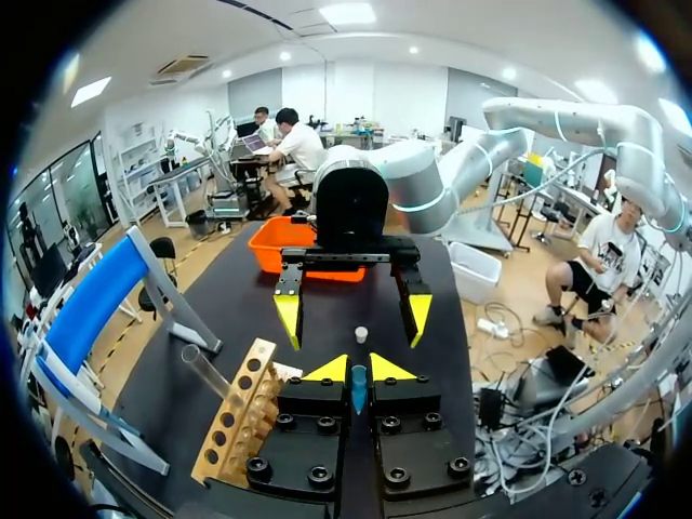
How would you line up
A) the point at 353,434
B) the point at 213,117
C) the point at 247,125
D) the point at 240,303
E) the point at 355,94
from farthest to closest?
the point at 247,125, the point at 355,94, the point at 213,117, the point at 240,303, the point at 353,434

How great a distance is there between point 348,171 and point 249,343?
374 millimetres

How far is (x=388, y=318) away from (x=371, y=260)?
0.887 ft

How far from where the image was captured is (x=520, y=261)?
2.006 meters

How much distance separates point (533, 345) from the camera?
3.928ft

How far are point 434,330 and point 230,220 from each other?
2.691 meters

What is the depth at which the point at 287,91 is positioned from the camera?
13.024ft

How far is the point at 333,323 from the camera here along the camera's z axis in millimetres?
450

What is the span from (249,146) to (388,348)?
2.561 metres

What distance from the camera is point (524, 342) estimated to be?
1.228 m

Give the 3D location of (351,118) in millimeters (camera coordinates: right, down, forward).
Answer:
(-117, -3314, 4204)

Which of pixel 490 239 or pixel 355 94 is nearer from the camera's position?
pixel 490 239

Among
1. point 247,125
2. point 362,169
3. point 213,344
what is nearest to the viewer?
point 362,169

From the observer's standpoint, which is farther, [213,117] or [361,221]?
[213,117]

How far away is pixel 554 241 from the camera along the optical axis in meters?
2.442

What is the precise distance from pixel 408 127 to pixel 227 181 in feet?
12.607

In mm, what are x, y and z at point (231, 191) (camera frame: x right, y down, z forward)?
(-1509, -950, 2355)

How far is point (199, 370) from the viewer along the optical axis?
16.0 cm

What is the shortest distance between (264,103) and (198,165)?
338.2 cm

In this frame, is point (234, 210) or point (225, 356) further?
point (234, 210)

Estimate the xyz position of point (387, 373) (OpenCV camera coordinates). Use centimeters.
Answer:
(1.3, 4.4, 9.1)

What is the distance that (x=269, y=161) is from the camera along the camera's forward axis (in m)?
1.909

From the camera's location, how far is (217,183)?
241.9cm
